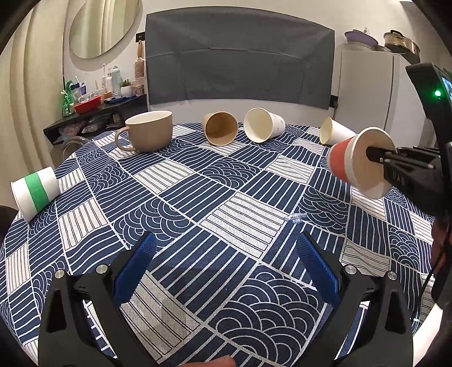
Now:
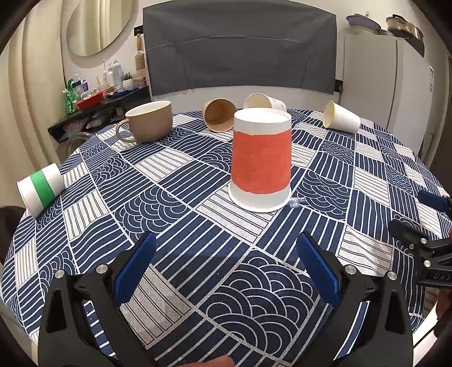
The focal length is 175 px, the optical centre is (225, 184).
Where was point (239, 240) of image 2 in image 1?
[245, 256]
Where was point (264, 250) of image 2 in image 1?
[270, 265]
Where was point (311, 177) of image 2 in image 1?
[311, 193]
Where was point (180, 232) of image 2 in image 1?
[185, 247]
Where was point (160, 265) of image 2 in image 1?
[165, 280]
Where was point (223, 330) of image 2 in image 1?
[234, 344]
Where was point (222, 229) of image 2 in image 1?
[227, 244]
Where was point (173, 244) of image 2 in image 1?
[178, 259]
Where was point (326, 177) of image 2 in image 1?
[325, 193]
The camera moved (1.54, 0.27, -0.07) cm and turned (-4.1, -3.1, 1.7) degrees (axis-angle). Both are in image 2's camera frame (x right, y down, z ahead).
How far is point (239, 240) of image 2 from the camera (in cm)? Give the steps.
In image 1: (245, 256)
Lens distortion: too large to triangulate
Depth by eye: about 15.2 cm
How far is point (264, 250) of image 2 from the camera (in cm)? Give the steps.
In image 1: (270, 265)
Lens distortion: too large to triangulate
Depth by eye: about 14.2 cm
